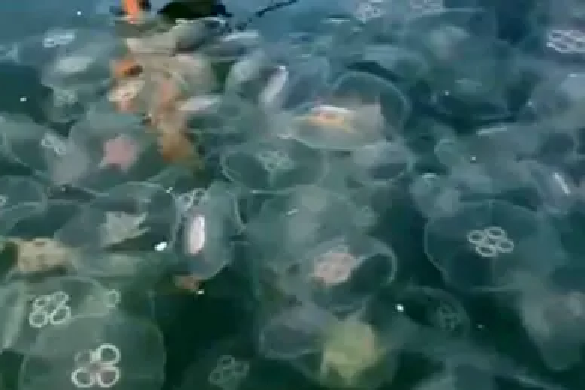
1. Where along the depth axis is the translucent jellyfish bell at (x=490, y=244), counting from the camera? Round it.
241 cm.
